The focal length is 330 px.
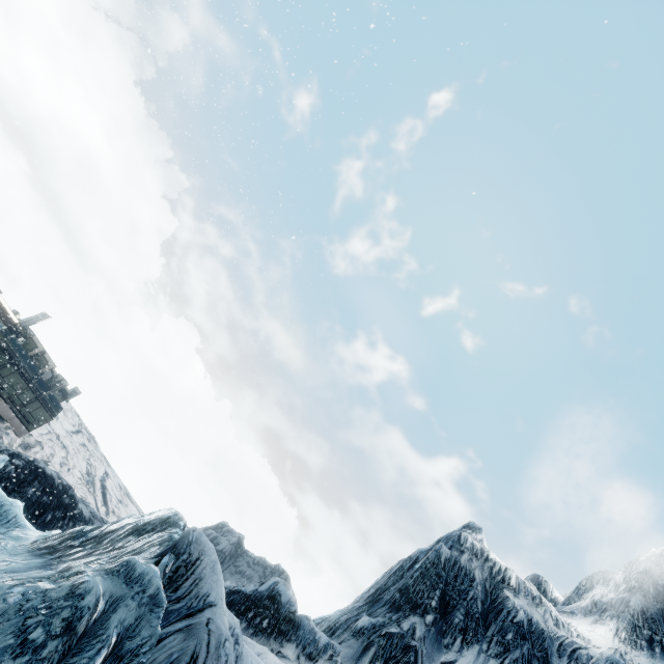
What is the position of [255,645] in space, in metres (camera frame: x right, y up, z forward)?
(-2.63, -10.83, 11.45)

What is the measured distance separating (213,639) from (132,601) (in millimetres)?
1159

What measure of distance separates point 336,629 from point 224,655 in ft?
54.4

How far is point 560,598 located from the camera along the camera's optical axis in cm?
2972

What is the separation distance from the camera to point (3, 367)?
2625 cm

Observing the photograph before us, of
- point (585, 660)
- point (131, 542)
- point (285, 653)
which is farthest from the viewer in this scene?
point (585, 660)

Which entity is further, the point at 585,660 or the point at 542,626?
the point at 542,626

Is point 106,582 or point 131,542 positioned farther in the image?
point 131,542

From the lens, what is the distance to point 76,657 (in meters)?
3.48

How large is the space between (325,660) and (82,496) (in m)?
35.5

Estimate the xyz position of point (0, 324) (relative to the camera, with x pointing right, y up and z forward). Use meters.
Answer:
(-26.36, 0.62, 26.41)

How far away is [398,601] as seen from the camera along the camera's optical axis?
1764 centimetres

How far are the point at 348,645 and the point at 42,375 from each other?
41847 mm

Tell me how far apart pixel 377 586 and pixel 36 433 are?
3602cm

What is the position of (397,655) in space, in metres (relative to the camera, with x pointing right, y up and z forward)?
(2.89, -14.15, 14.54)

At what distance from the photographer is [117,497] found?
51969mm

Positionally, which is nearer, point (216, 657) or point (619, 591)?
point (216, 657)

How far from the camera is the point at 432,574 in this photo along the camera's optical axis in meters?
18.6

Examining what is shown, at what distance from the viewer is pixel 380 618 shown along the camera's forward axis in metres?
16.5

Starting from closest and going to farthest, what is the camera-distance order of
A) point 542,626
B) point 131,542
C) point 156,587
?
point 156,587, point 131,542, point 542,626

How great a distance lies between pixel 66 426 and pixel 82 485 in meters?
11.7

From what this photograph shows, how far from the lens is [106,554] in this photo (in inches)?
218

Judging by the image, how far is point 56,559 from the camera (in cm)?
538
